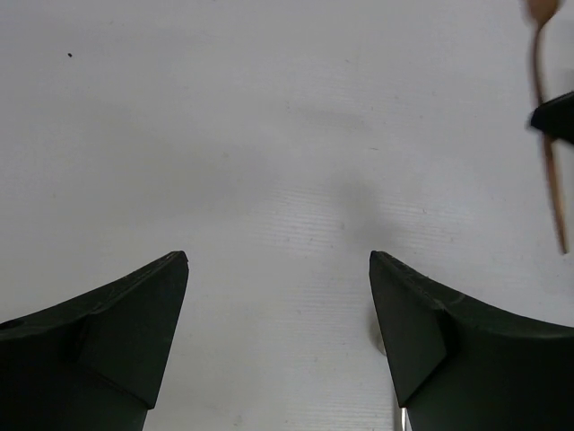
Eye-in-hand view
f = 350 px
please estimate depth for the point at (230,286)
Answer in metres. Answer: 0.318 metres
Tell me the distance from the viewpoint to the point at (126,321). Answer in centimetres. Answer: 9.6 centimetres
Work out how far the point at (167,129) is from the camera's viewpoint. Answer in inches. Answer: 13.0 inches
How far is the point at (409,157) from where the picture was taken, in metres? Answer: 0.364 metres
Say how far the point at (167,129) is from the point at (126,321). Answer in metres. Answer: 0.270 metres
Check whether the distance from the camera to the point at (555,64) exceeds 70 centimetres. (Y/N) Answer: N
